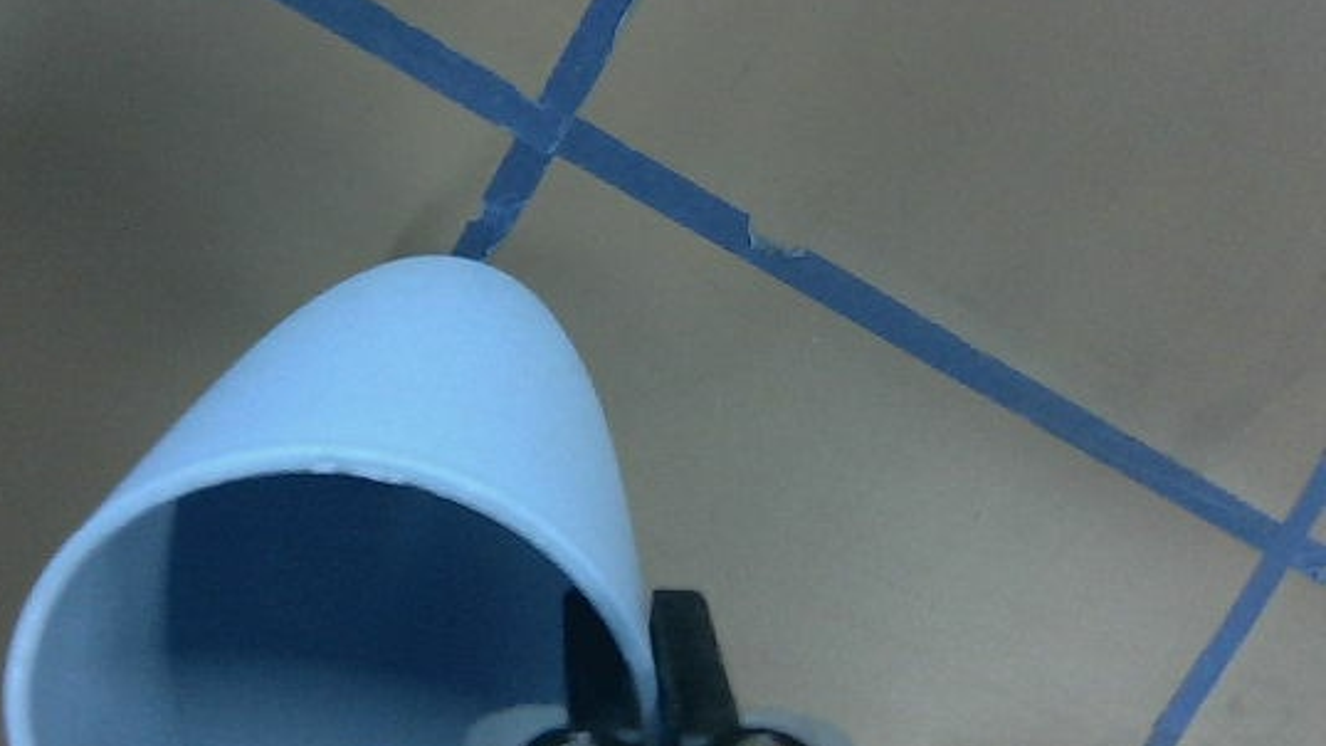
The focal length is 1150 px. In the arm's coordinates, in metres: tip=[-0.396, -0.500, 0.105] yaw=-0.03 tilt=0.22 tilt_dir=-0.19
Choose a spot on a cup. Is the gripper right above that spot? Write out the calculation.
Cup: pixel (329, 571)
Going straight down, the gripper lands at: (496, 434)
Offset right in the picture ≈ -0.040 m
Offset up in the picture ≈ -0.008 m
Picture right, in the arm's axes = (cos(yaw), sin(yaw)) = (cos(-0.03), sin(-0.03)) = (1.000, -0.030)
Picture up, in the arm's axes = (-sin(yaw), cos(yaw)) = (0.030, 1.000)
Move = offset right × picture right + offset up × picture up = -0.040 × (1.000, -0.030) + (-0.008) × (0.030, 1.000) = (-0.040, -0.007) m
Target = tip + move = (-0.396, -0.500) + (-0.040, -0.007) = (-0.436, -0.507) m
Distance to move = √((-0.040)² + (-0.007)²) = 0.041 m
Lined up (within 0.02 m)? 0.041 ≥ 0.02, so no
